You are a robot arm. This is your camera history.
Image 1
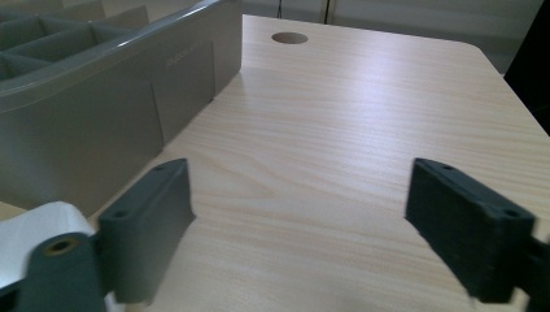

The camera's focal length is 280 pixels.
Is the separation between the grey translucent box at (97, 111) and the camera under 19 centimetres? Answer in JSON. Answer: {"value": true}
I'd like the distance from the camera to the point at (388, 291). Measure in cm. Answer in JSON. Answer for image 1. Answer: {"value_cm": 12.4}
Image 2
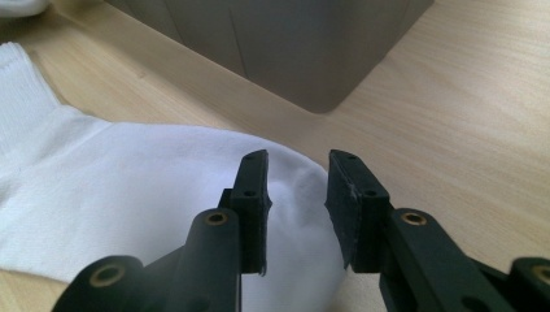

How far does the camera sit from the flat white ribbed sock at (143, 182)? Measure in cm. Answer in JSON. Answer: {"value_cm": 14.1}
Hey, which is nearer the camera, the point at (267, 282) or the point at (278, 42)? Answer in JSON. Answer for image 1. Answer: {"value": "point at (267, 282)"}
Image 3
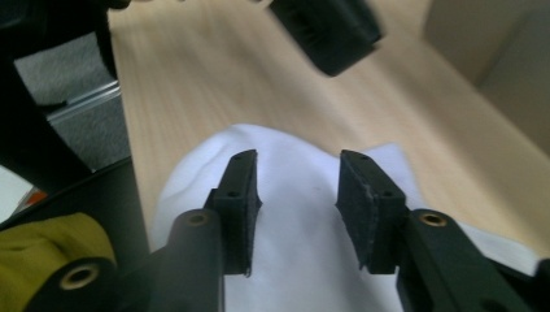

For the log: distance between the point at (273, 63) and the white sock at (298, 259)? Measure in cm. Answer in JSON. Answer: {"value_cm": 12.5}
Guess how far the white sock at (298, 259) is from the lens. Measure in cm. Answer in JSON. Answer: {"value_cm": 12.0}
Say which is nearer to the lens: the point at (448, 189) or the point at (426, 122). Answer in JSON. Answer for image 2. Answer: {"value": "point at (448, 189)"}
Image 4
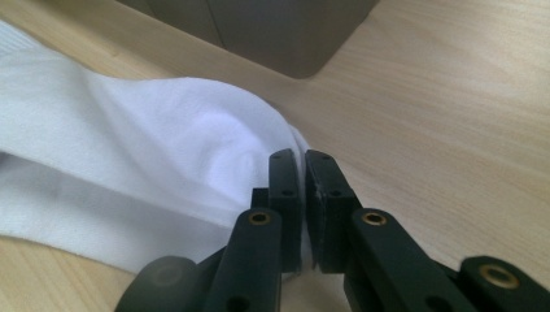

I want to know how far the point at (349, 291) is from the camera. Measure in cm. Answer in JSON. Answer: {"value_cm": 7.5}
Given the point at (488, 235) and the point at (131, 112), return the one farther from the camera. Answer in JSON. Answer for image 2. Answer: {"value": "point at (131, 112)"}
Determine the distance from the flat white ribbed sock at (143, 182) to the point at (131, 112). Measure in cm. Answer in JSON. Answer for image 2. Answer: {"value_cm": 5.1}
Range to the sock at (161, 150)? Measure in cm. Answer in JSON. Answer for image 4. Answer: {"value_cm": 11.7}
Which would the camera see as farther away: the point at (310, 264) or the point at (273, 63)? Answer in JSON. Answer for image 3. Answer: {"value": "point at (273, 63)"}
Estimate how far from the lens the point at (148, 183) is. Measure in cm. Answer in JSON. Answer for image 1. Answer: {"value_cm": 7.8}
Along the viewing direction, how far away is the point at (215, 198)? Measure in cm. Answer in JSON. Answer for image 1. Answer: {"value_cm": 16.1}
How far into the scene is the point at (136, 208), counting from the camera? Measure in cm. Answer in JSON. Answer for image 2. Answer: {"value_cm": 13.3}
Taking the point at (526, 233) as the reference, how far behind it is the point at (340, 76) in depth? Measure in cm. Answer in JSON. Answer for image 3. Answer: {"value_cm": 5.5}
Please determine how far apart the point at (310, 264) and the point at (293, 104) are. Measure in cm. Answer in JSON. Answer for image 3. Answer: {"value_cm": 9.0}
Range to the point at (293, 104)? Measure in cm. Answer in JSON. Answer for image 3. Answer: {"value_cm": 16.7}
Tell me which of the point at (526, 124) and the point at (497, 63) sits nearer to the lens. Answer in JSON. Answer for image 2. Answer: {"value": "point at (526, 124)"}
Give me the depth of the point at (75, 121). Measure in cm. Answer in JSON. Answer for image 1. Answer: {"value_cm": 11.9}
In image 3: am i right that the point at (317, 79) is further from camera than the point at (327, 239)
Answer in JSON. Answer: {"value": true}
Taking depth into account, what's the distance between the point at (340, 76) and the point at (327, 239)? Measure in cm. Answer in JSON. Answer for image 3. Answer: {"value_cm": 10.2}
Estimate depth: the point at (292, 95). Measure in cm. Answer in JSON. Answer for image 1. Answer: {"value_cm": 25.5}
